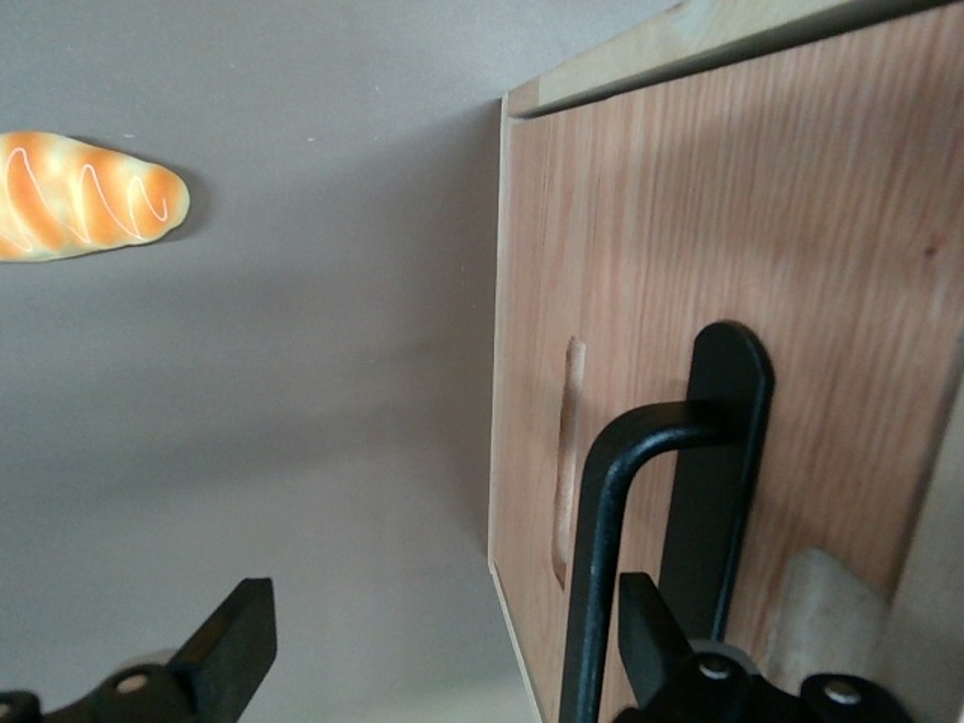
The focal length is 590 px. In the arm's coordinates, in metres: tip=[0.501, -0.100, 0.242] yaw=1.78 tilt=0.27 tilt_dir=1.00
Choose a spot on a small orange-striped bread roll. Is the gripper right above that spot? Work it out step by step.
Small orange-striped bread roll: at (83, 196)
Spot straight below the gripper: (396, 327)
Offset right in the image ≈ -0.154 m
Offset up in the image ≈ 0.088 m
Image right, in the arm's axes = (cos(yaw), sin(yaw)) = (cos(1.78), sin(1.78)) = (-0.208, 0.978)
Image up, in the arm's axes = (-sin(yaw), cos(yaw)) = (-0.978, -0.208)
Move = offset right × image right + offset up × image up = -0.154 × (-0.208, 0.978) + 0.088 × (-0.978, -0.208) = (-0.054, -0.169) m
Target = tip + move = (0.501, -0.100) + (-0.054, -0.169) = (0.447, -0.269) m
Length of the move = √((-0.054)² + (-0.169)²) = 0.177 m
Lined up (within 0.02 m)? 0.177 ≥ 0.02, so no
